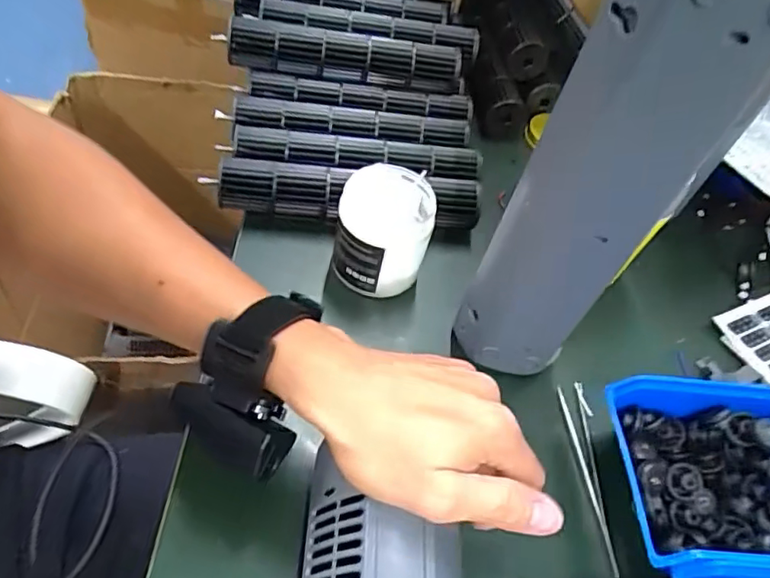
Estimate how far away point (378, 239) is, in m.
0.415
